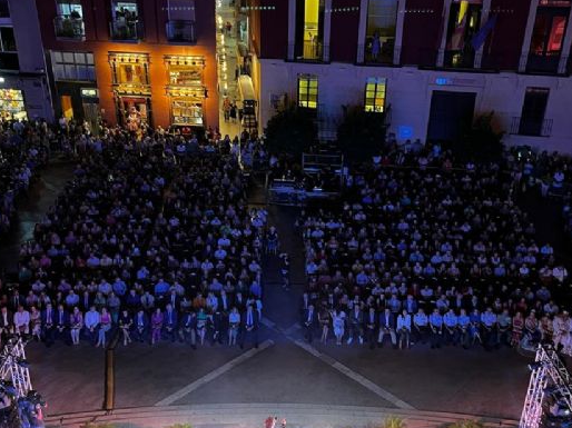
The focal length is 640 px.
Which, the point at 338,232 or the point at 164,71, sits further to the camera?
the point at 164,71

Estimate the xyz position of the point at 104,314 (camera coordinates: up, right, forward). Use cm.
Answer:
(-303, -549, 1930)

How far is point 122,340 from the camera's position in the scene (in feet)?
65.8

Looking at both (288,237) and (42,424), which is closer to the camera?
(42,424)

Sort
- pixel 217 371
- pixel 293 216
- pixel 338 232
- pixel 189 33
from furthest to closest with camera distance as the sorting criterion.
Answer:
pixel 189 33
pixel 293 216
pixel 338 232
pixel 217 371

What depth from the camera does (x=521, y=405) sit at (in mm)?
17829

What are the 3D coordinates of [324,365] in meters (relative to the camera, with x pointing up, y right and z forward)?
(-4.57, 1.16, 19.26)

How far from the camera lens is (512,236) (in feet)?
76.9

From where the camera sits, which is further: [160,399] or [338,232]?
[338,232]

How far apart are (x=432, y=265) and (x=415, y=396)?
534cm

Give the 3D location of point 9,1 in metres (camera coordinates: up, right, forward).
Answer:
(11.78, -15.34, 35.71)

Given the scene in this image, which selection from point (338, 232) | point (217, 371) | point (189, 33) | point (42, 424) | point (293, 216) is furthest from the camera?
point (189, 33)

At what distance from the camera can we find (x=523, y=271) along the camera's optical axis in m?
21.6

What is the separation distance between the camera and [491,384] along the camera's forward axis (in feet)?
61.1

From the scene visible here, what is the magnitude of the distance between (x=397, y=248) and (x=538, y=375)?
26.7 ft

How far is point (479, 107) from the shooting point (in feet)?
104

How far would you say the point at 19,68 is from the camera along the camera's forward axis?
122ft

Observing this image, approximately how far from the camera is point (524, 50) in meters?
30.4

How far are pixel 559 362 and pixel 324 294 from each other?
799 centimetres

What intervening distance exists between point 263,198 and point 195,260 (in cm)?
826

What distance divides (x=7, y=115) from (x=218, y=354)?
85.7ft

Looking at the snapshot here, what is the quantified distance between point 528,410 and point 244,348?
8395 millimetres

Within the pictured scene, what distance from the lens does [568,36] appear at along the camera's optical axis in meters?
29.9
